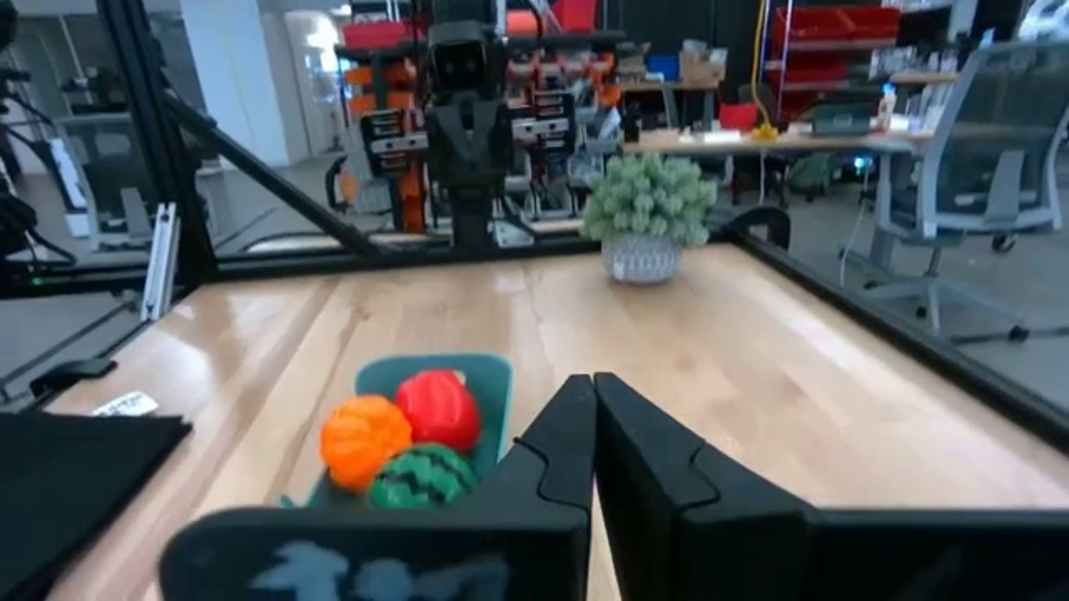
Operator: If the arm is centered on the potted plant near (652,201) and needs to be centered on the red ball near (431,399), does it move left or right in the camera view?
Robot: Left.
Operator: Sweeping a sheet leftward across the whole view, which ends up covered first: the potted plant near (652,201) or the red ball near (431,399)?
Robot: The potted plant.
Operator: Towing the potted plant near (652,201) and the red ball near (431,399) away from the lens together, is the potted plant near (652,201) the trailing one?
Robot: No.
